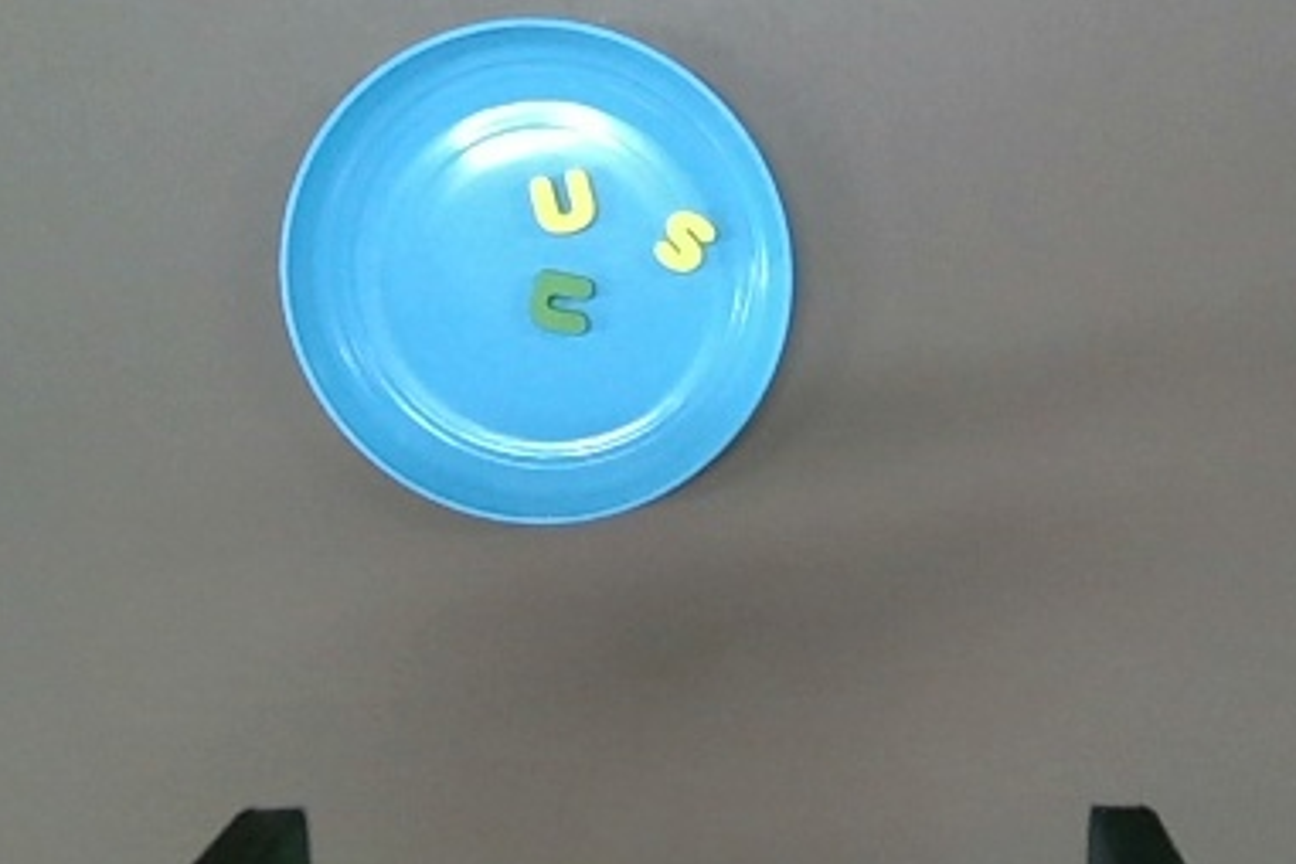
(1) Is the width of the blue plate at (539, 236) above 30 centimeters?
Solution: No
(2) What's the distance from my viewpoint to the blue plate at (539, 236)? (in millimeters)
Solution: Roughly 526 millimeters
